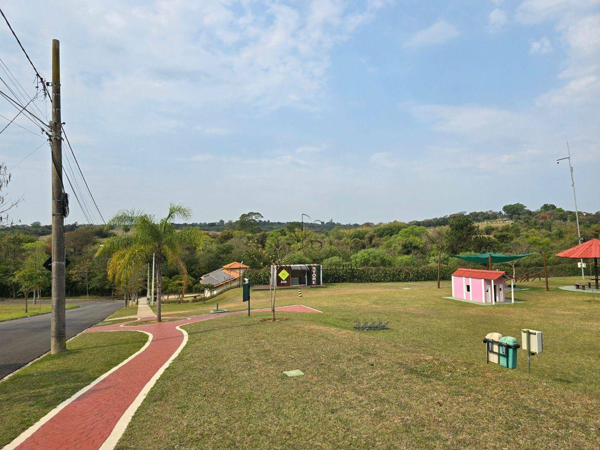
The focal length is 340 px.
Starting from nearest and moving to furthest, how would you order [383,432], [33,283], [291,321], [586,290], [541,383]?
[383,432] < [541,383] < [291,321] < [586,290] < [33,283]

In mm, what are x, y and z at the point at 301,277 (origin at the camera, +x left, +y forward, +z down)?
(-116, 37781, 5845)

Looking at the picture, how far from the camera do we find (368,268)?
42094mm

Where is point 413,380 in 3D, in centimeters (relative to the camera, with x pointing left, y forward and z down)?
(-235, 700, 322)

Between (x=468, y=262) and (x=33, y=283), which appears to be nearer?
(x=33, y=283)

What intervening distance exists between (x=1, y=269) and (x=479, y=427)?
222ft

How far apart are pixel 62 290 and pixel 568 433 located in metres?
12.5

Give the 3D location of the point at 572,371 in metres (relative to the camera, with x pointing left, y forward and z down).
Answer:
(-6.47, 8.02, 3.47)

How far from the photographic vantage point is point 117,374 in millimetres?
8164

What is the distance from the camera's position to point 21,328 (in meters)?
17.8

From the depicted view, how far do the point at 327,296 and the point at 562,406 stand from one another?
20254 millimetres

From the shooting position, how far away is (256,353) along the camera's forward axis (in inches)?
365

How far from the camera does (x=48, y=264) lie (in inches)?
420

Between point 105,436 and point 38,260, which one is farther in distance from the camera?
point 38,260

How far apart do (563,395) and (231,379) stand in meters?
6.45

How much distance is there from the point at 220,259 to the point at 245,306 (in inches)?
1434

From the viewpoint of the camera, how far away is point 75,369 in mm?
8594

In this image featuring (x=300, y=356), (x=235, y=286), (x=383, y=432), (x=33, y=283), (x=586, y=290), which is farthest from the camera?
(x=235, y=286)

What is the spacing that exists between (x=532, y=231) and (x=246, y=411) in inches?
2979

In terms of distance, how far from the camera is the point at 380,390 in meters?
6.51

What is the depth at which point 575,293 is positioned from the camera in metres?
22.7

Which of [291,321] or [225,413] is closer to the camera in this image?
[225,413]

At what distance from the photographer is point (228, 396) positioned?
20.9 ft
